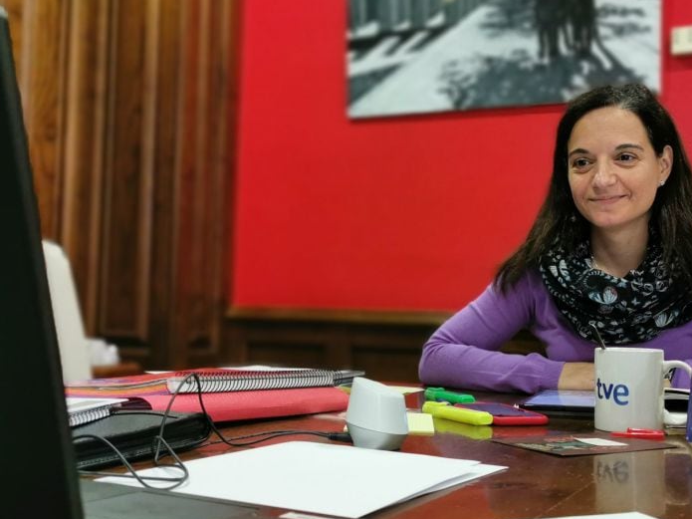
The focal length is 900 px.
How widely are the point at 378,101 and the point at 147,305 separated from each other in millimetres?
1095

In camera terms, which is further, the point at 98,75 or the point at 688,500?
the point at 98,75

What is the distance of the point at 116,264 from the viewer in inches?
130

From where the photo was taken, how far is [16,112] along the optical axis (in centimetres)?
34

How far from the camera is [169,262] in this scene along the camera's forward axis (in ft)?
10.5

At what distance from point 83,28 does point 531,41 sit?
5.22 feet

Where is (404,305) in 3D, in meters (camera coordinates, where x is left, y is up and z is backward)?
(-0.20, -0.16, -3.12)

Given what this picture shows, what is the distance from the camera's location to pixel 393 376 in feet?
10.0

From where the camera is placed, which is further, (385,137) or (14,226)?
(385,137)

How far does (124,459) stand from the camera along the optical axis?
30.9 inches

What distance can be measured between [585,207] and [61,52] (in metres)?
2.12

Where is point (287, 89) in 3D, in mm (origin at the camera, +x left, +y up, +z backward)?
(219, 636, -3358)

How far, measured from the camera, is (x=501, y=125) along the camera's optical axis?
9.77ft

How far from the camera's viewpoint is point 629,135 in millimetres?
1805

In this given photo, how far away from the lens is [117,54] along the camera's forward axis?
332 centimetres

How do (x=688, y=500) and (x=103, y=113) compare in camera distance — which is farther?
(x=103, y=113)

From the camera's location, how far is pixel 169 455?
0.90m

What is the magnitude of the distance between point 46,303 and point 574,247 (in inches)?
66.6

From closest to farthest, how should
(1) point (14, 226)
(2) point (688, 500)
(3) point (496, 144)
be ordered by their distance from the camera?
(1) point (14, 226)
(2) point (688, 500)
(3) point (496, 144)

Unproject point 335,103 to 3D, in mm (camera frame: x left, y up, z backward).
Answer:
(39, 567, -3259)

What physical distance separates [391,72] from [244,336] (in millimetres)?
1118

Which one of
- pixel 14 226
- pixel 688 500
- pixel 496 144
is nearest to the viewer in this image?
pixel 14 226

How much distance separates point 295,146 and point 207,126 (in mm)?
332
